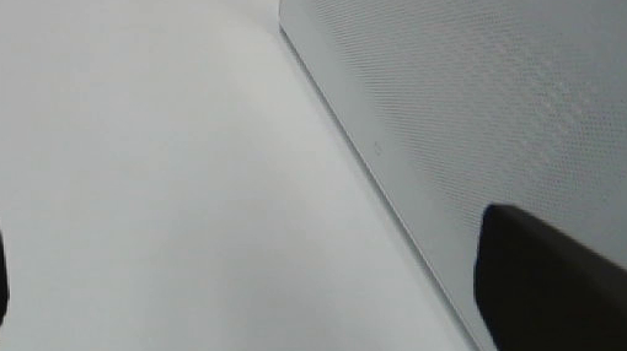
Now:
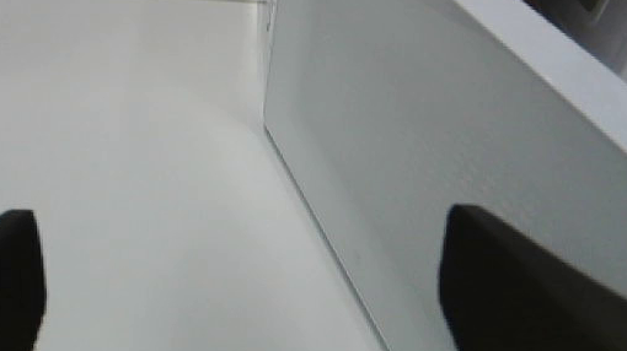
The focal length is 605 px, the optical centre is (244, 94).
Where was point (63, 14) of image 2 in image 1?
out of view
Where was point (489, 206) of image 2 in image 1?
[527, 79]
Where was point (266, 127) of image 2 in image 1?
[282, 27]
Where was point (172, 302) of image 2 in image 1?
[190, 199]
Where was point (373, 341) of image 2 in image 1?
[394, 234]
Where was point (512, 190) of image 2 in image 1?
[553, 58]
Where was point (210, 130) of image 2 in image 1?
[224, 33]
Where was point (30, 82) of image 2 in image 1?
out of view
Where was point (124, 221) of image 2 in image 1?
[139, 123]
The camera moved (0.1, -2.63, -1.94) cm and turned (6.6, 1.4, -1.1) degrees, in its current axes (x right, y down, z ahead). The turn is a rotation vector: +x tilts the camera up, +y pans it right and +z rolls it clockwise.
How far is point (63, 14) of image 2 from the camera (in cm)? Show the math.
Same point in image 1: out of view, so can't triangulate
Estimated depth ≈ 69.4 cm
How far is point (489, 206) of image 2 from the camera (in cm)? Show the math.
Same point in image 1: (527, 79)
Lens distortion: small
With the camera's turn undone = (527, 79) rotated by (-6.6, -1.4, 1.1) degrees = (510, 154)
Disparity in y = 154 − 206 = -52 px
Pixels from centre = 154 − 94 = 60 px
Depth = (focal length × move down − pixels from centre × move ahead) / disparity = (605 × (-2.63) − 60 × (-1.94)) / (-52) = (-1591.15 − (-116.4)) / (-52) = -1474.75 / (-52) = 28.4 cm
